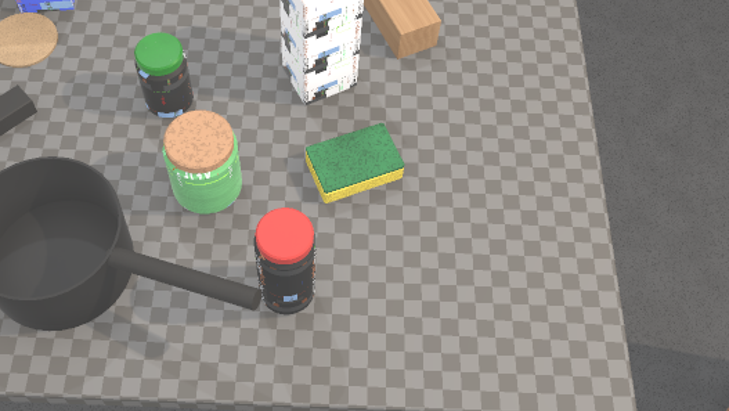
closer to camera (the jar seen at 285,260 vs point 86,204): jar seen at 285,260
point 274,39 vs the pot seen at 61,244 farther: point 274,39
lens-to-point 310,258 distance (cm): 87.6
distance camera to point 177,226 (cm): 102.3
point 50,197 camera depth (cm): 101.4
distance from camera to point 371,140 (cm): 105.9
